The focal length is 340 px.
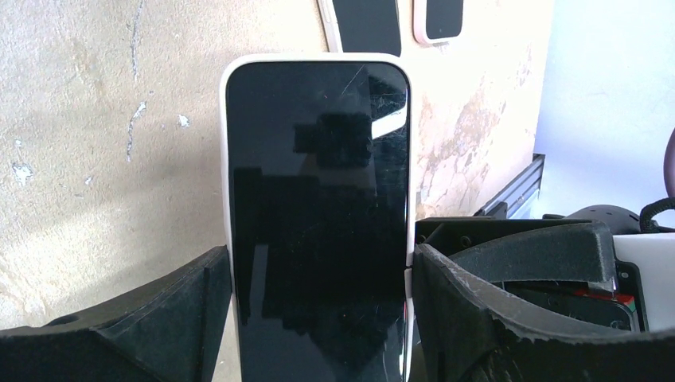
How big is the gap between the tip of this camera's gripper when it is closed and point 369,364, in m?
0.054

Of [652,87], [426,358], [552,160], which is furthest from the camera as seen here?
[552,160]

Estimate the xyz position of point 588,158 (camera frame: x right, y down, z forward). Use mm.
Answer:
(460, -66, 633)

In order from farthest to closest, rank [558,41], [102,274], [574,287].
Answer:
[558,41], [102,274], [574,287]

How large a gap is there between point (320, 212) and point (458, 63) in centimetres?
32.1

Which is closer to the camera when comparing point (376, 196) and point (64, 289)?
point (376, 196)

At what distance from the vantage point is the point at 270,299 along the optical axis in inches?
5.34

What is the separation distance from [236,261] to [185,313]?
1.43 inches

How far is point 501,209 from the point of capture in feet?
1.847

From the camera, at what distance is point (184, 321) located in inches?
3.70

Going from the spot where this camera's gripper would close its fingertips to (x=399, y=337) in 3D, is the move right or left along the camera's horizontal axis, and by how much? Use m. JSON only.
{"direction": "right", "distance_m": 0.032}

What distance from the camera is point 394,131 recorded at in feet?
0.404

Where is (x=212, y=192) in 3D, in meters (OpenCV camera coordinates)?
(-0.079, -0.001, 0.206)

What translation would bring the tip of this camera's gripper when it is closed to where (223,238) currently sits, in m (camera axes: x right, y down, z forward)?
(-0.069, 0.003, 0.070)

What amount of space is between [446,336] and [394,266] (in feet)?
0.139

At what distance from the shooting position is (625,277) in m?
0.144

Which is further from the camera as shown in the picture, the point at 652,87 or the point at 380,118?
the point at 652,87

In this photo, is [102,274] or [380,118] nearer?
[380,118]

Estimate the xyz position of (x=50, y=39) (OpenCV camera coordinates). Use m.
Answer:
(-0.120, -0.064, 0.139)

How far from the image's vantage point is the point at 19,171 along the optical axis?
5.58 inches

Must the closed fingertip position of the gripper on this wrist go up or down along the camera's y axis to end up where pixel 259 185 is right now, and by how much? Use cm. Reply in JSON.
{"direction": "up", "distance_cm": 2.8}

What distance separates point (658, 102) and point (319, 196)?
66.2 cm

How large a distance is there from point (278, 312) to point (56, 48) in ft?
0.469

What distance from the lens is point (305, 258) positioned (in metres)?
0.132

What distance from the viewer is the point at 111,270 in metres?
0.176

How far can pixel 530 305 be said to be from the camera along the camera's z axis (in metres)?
0.082

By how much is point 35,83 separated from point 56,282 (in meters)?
0.090
